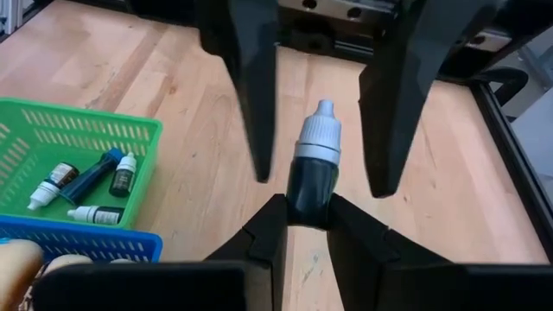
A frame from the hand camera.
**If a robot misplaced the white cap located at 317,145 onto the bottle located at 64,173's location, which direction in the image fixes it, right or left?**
Right

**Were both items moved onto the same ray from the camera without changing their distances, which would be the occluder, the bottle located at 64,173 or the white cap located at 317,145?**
The white cap

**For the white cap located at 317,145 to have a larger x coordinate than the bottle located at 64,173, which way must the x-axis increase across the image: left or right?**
Right

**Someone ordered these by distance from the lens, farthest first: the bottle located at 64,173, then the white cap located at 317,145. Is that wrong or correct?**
Correct

